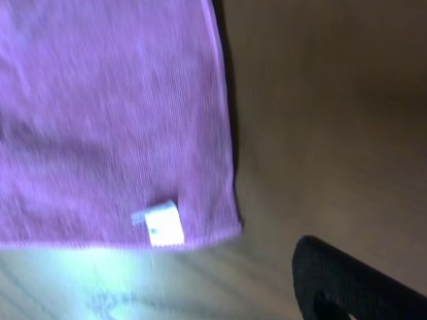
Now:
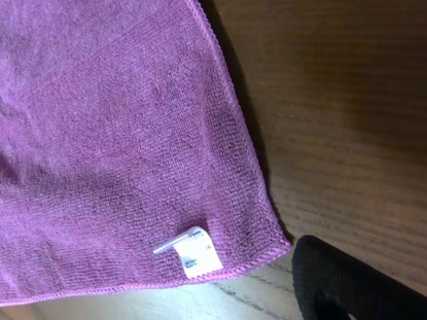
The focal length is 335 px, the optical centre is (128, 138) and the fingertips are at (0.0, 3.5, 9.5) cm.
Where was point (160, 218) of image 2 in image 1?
[138, 190]
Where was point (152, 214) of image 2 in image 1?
[131, 185]
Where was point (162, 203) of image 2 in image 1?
[141, 176]
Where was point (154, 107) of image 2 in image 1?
[151, 91]
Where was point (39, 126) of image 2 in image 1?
[30, 84]
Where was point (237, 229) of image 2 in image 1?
[204, 209]
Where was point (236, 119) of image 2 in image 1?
[223, 119]
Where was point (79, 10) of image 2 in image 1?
out of view
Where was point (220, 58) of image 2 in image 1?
[221, 63]
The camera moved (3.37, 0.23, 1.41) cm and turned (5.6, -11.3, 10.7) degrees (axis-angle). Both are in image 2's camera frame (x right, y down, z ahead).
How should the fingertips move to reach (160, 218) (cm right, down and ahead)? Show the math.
In image 1: (138, 190)
Lens distortion: small
Without the rotation = (138, 190) rotated by (-5.6, 11.3, -10.7) degrees = (219, 217)
Shift in x = 219 - 160 = 59 px
Pixels from centre = 219 - 128 = 91 px
Depth = (focal length * move right - pixels from centre * move ahead) / shift = (335 * 3.37 - 91 * 1.41) / 59 = (1128.95 - 128.31) / 59 = 1000.64 / 59 = 17.0 cm
Right of the camera = (x - centre x) * depth / focal length = (160 - 128) * 17.0 / 335 = 1.6 cm
Down from the camera = (y - centre y) * depth / focal length = (218 - 138) * 17.0 / 335 = 4.1 cm
Offset = (right, down, depth) - fingertips = (1.6, 4.1, 17.0) - (0.0, 3.5, 9.5) = (1.6, 0.6, 7.5) cm
If I closed now, would that point be between the fingertips? no
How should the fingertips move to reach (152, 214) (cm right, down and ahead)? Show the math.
In image 1: (131, 185)
Lens distortion: small
Without the rotation = (131, 185) rotated by (-5.6, 11.3, -10.7) degrees = (211, 213)
Shift in x = 211 - 152 = 59 px
Pixels from centre = 211 - 128 = 83 px
Depth = (focal length * move right - pixels from centre * move ahead) / shift = (335 * 3.37 - 83 * 1.41) / 59 = (1128.95 - 117.03) / 59 = 1011.92 / 59 = 17.2 cm
Right of the camera = (x - centre x) * depth / focal length = (152 - 128) * 17.2 / 335 = 1.2 cm
Down from the camera = (y - centre y) * depth / focal length = (214 - 138) * 17.2 / 335 = 3.9 cm
Offset = (right, down, depth) - fingertips = (1.2, 3.9, 17.2) - (0.0, 3.5, 9.5) = (1.2, 0.4, 7.7) cm
If I closed now, would that point be between the fingertips? no
